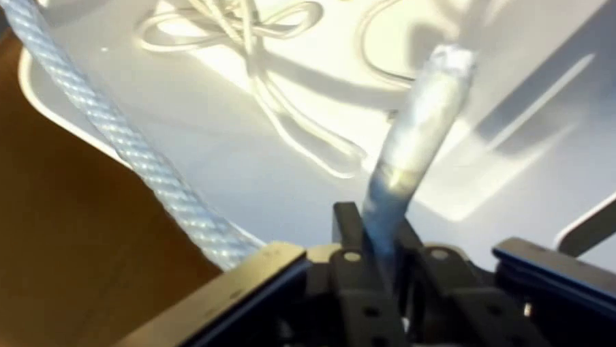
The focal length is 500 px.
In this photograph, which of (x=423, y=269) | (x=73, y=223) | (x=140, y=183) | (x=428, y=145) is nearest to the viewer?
(x=423, y=269)

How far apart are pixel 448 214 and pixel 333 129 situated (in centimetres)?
14.3

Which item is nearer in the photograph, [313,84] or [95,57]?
[95,57]

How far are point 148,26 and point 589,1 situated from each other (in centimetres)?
35.0

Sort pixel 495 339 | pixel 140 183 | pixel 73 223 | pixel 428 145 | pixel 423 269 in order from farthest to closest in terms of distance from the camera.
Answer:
pixel 140 183 → pixel 73 223 → pixel 428 145 → pixel 423 269 → pixel 495 339

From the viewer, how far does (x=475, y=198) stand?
19.12 inches

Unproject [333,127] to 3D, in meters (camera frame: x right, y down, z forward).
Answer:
(0.023, -0.042, 0.466)

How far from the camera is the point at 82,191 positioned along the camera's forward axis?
1.274ft

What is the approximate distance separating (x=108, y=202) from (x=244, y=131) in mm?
126

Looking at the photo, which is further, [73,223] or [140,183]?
[140,183]

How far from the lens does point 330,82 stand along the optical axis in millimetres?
443

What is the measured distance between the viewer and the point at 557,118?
0.432 meters

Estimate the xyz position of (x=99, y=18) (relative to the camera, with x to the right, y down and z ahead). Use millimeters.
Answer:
(-150, -112, 357)

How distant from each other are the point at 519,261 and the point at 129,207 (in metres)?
0.343

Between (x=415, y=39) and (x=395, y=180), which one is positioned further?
(x=415, y=39)

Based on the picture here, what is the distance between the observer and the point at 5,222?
343 millimetres

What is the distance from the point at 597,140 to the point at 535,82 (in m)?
0.066

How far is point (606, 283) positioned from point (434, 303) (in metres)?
0.037

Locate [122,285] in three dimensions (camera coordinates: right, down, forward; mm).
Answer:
(-140, 85, 369)

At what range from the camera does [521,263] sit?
0.412 feet

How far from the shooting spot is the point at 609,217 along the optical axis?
34.4 cm

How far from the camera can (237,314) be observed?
0.337ft

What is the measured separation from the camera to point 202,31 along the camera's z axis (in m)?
0.436
